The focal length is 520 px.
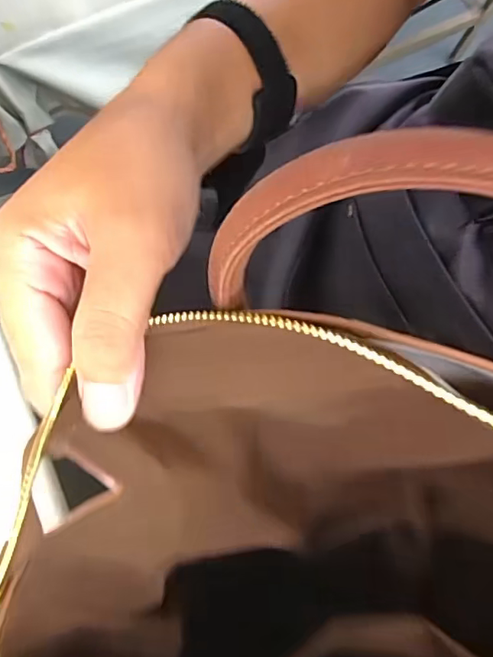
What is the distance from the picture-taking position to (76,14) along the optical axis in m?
0.575

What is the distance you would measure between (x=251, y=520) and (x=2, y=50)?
0.604 meters

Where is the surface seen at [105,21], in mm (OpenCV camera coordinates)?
(-179, -377, 585)

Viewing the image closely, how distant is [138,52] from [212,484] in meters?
0.656

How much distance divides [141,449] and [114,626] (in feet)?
0.237

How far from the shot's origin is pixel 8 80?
605mm

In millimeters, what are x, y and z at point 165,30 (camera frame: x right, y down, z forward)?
(-118, -408, 663)

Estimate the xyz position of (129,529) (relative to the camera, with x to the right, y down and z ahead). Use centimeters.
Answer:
(-4.1, 6.5, 17.3)

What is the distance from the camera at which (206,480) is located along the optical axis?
0.190 metres

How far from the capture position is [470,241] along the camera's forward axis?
0.301m

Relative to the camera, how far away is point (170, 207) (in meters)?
0.162

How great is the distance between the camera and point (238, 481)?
20.2 cm

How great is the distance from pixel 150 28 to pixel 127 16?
0.155ft

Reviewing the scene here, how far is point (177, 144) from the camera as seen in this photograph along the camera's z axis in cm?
17.8

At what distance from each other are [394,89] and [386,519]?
0.324 meters

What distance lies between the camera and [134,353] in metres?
0.158

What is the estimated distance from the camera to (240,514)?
7.87 inches

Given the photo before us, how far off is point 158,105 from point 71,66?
1.774ft
